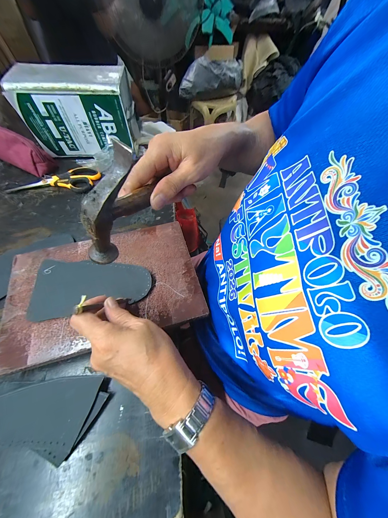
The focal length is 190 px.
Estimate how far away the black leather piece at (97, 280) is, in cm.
28.1
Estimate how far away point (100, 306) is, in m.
0.225
